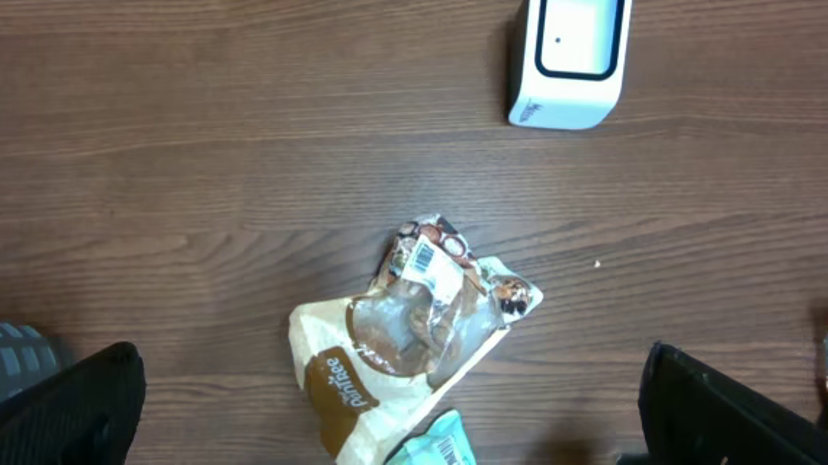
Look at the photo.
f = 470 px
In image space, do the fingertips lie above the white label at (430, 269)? no
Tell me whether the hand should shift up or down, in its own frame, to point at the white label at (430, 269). down
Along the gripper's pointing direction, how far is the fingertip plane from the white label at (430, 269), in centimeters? 25.1 centimetres
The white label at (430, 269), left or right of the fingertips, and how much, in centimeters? 3.7 centimetres to the right
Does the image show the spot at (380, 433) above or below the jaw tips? below
